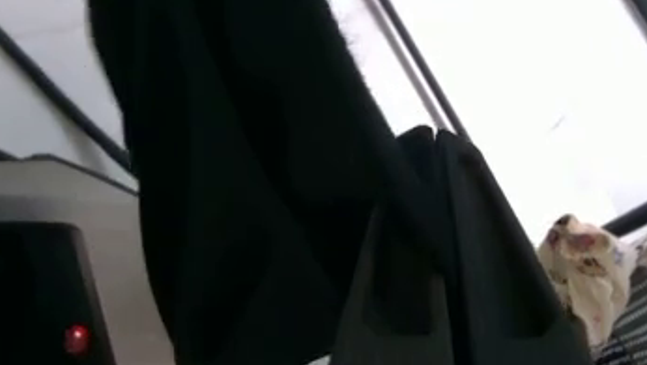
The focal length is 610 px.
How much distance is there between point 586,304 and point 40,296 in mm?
560

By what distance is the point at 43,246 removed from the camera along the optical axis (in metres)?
0.692

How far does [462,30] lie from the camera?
50.04 inches

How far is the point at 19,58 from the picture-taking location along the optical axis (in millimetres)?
1021

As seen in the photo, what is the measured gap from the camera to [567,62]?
1.306 metres

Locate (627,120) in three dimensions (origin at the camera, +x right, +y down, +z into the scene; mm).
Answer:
(680, -137, 1285)

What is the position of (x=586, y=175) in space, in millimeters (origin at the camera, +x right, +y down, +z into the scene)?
(548, -15, 1209)

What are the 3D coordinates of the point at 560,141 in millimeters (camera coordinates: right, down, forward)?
(499, -86, 1226)

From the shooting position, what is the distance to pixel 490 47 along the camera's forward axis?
1.274 meters

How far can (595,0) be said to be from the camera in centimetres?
139.4

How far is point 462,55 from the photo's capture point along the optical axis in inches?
49.14

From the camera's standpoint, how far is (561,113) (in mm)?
1254

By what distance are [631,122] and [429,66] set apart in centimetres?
48.4

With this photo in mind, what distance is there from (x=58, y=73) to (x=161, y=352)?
573mm

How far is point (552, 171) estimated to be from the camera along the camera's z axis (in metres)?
1.194

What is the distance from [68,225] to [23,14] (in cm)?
54.2
